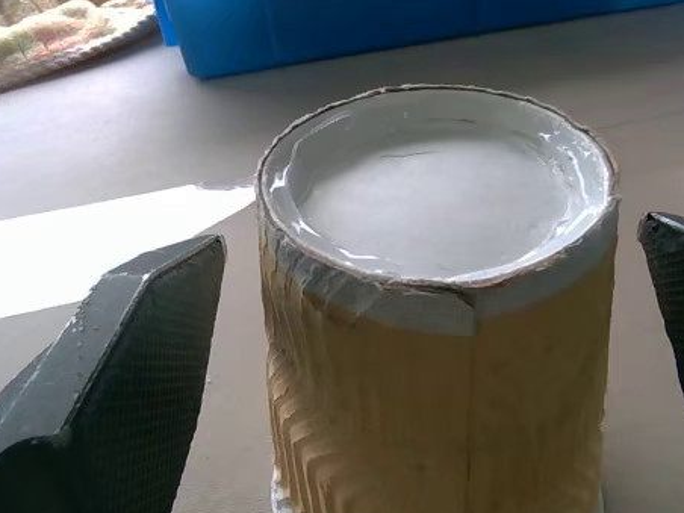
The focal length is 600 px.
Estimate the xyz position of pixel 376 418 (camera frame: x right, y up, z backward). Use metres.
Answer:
(0.005, -0.022, -0.082)

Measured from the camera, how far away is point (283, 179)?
0.089 m

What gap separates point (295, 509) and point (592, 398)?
0.190 feet

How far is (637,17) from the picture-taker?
35.4 centimetres

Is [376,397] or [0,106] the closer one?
[376,397]

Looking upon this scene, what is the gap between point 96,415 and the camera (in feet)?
0.209

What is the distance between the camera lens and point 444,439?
7.9 cm

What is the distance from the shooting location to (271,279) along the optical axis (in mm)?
88

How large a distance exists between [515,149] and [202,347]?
56 mm

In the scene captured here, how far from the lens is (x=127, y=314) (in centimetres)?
7.1

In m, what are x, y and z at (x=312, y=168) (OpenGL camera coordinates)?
(-0.004, 0.013, -0.091)

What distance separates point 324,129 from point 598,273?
0.046 meters

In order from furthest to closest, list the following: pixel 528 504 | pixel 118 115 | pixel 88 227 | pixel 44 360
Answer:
pixel 118 115
pixel 88 227
pixel 528 504
pixel 44 360

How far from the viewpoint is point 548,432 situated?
0.273ft

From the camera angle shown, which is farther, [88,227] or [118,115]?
[118,115]

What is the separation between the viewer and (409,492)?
85 mm

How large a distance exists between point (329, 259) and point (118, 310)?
2.6cm

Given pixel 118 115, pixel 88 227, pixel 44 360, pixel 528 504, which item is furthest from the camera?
pixel 118 115

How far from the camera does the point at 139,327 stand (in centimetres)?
7.2

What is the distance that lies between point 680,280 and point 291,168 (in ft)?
0.201

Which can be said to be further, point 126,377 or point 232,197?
point 232,197

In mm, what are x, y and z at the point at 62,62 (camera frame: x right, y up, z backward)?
(-169, 118, -363)

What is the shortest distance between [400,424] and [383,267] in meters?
0.022
